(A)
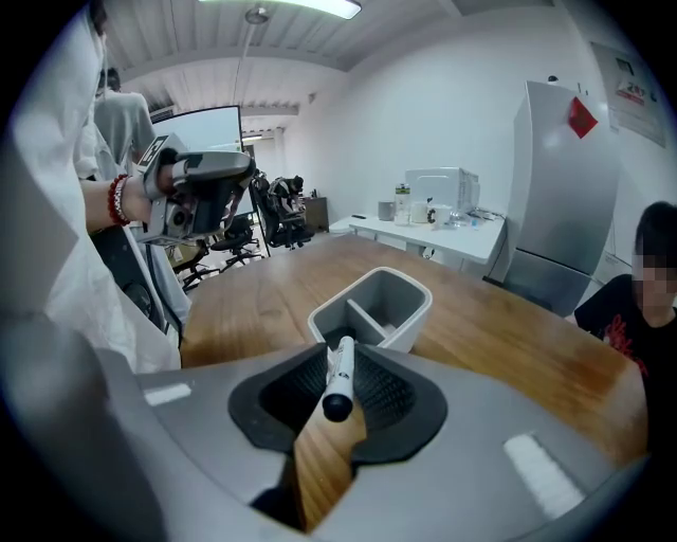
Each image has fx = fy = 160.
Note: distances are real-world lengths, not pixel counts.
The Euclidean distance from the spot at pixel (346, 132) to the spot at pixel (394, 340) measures 2828 mm.
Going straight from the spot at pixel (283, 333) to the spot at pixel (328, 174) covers 3121 mm.
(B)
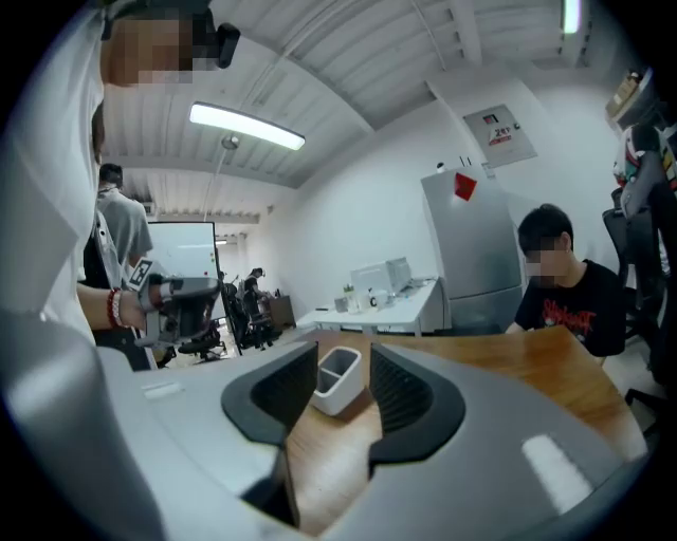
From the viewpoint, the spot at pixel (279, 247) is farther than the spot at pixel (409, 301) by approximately 2535 mm.
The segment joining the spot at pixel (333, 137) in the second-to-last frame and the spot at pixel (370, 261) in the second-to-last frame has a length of 2849 mm.
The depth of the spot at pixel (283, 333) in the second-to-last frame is 245 mm.
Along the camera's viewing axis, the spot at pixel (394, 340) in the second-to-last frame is 140 mm out.
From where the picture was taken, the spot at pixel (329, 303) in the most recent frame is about 2566 mm away.
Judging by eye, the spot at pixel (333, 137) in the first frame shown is 2265 mm from the camera.
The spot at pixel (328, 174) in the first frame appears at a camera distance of 2739 mm.
